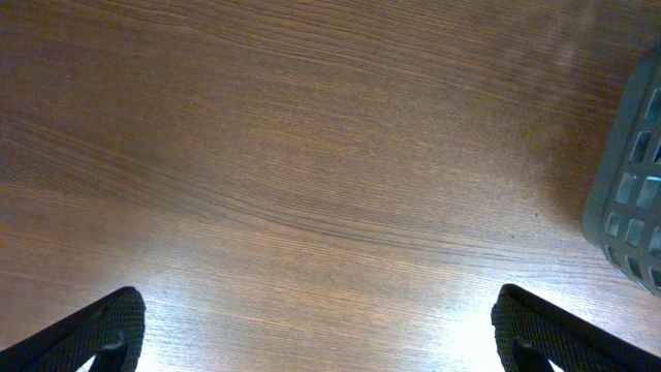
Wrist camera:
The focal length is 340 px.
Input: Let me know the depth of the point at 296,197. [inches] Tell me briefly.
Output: Roughly 13 in.
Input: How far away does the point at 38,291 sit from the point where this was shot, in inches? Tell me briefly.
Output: 14 in or so.
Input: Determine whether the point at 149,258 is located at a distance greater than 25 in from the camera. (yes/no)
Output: no
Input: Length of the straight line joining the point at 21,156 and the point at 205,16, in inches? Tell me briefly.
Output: 9 in or so.
